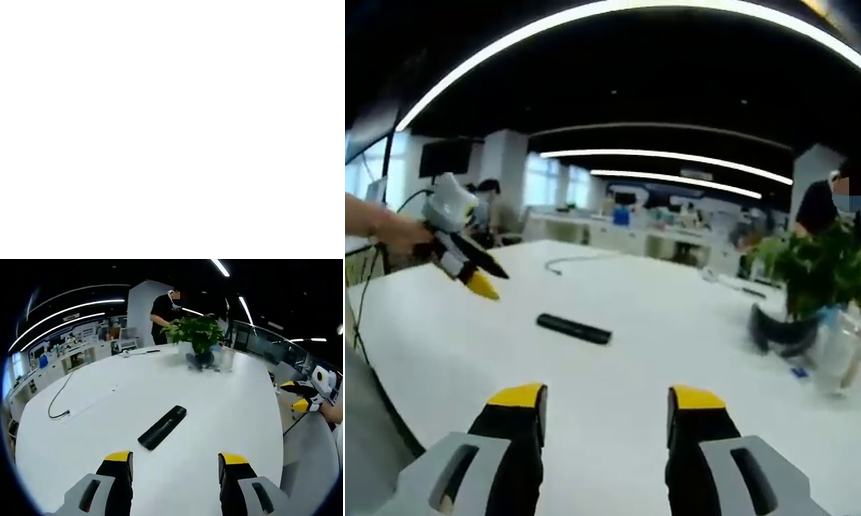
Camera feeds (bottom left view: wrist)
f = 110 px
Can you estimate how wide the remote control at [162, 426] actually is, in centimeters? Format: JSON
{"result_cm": 4.1}
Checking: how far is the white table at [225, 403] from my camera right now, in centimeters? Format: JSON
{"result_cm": 36.2}
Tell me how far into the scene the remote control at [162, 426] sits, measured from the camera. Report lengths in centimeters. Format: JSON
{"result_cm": 25.8}
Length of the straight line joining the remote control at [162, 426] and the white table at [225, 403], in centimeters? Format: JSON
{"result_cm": 23.0}
